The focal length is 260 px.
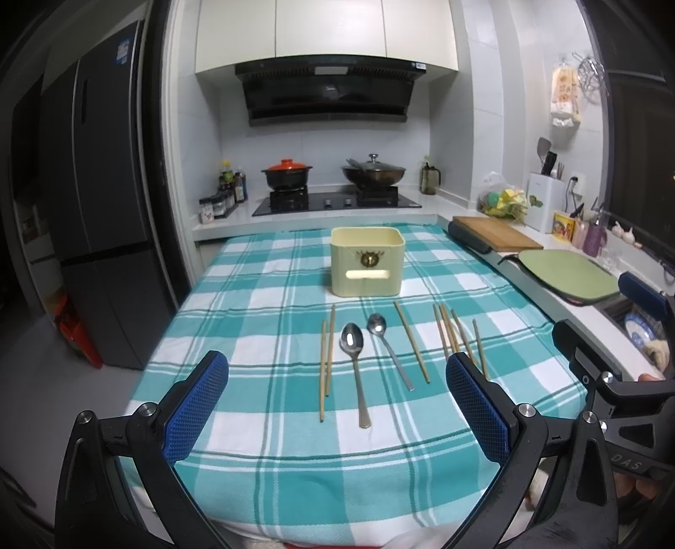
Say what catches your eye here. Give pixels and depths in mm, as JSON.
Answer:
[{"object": "smaller spoon", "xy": [377, 324], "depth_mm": 474}, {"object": "larger spoon", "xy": [355, 358], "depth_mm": 417}, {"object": "counter", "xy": [239, 219], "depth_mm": 1036}, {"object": "cream utensil holder", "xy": [366, 262], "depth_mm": 545}, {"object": "wooden cutting board", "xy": [495, 232], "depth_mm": 746}, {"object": "single chopstick", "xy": [411, 340], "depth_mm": 449}]

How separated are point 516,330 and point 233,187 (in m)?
1.408

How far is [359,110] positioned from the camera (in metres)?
1.199

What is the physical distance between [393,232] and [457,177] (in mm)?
836

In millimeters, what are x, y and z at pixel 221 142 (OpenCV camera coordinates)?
(-665, -803, 1266)

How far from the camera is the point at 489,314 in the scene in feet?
1.646

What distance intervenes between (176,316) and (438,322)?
581 millimetres

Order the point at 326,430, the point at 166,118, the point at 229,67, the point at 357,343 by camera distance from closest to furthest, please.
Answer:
the point at 326,430
the point at 357,343
the point at 166,118
the point at 229,67

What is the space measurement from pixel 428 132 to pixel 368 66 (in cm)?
63.5

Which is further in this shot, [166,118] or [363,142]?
[363,142]

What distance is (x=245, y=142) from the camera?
1.299 meters

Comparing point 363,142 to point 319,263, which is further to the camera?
point 363,142

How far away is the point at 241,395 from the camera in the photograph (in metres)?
0.349

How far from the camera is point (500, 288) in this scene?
0.593 metres

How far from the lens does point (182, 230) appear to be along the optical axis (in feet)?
2.897

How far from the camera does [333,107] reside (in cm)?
117.1

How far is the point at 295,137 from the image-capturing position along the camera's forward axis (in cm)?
132.3

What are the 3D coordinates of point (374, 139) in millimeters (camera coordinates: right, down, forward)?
(234, -823, 1369)
